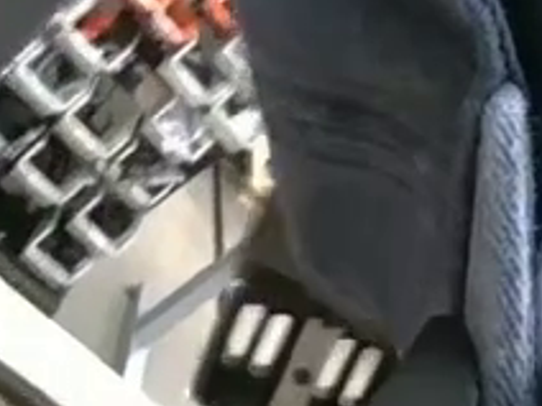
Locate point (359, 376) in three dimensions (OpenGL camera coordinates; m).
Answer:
(0.026, -0.051, -0.237)

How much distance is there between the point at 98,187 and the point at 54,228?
17.8cm

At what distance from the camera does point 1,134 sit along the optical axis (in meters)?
2.381

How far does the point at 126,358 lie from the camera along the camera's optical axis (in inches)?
111.20

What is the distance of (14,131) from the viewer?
2379 millimetres

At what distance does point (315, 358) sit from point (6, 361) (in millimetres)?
526

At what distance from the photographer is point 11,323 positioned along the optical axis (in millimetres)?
752

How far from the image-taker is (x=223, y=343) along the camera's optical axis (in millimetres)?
234

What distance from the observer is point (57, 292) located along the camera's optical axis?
8.362 ft

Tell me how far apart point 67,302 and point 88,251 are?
0.378 metres

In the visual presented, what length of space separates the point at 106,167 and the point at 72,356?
164.8 centimetres

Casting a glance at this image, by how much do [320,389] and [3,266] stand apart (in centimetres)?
233.3

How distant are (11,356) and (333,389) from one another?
1.761ft

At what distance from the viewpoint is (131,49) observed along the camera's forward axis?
7.780 ft

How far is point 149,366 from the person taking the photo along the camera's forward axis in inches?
116.83

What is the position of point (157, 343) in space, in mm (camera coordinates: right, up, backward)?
(-401, -518, -3113)

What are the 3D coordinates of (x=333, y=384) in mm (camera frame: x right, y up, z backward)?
(19, -53, -237)

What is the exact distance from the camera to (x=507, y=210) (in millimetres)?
87
